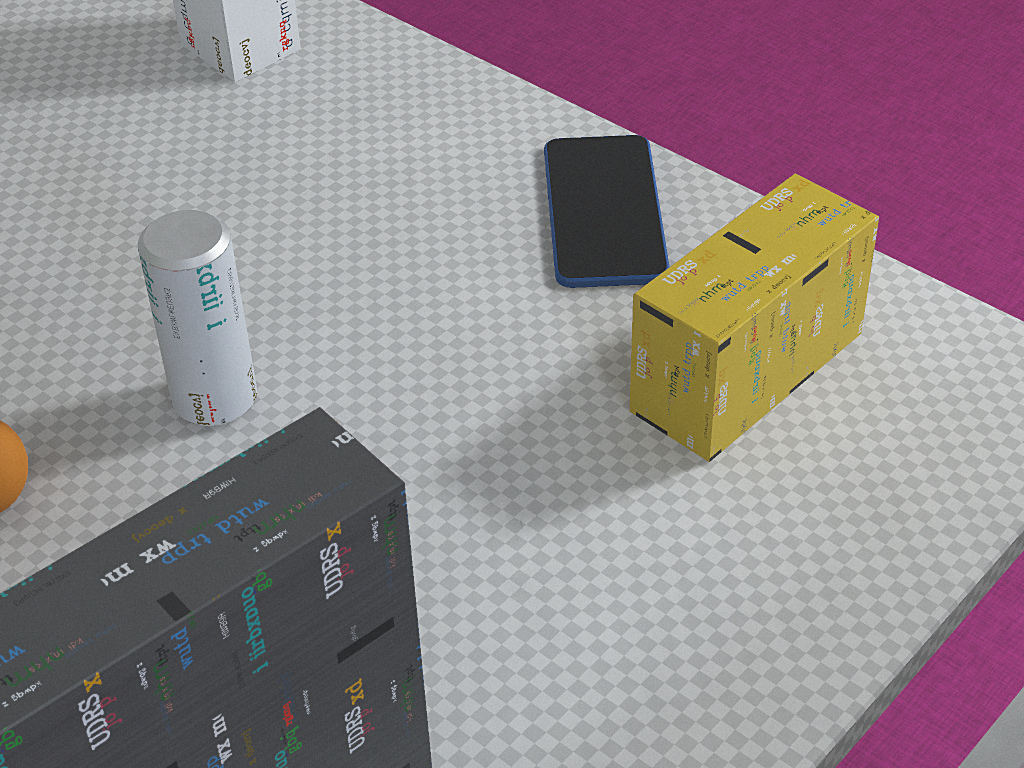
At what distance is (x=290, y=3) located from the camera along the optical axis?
1368 mm

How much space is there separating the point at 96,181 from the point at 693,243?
42.8 cm

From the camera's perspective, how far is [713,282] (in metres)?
1.046

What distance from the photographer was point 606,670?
38.18 inches

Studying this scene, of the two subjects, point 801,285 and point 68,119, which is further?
point 68,119

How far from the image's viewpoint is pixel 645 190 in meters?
1.252

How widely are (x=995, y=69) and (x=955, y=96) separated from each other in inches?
4.27

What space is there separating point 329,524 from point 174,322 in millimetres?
403

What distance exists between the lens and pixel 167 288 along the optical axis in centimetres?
102.7

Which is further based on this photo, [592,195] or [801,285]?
[592,195]

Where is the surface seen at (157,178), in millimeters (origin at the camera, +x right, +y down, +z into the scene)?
(-254, -147, 1289)

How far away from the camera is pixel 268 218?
125.3 centimetres

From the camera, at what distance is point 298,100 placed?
4.439ft

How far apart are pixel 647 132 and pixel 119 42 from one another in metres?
1.571

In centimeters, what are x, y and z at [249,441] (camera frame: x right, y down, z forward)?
(-16.0, 3.5, 109.9)

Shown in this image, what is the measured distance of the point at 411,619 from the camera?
74.4 centimetres

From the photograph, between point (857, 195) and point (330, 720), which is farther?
point (857, 195)

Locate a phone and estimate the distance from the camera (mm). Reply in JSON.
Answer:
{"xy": [604, 211], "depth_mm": 1237}
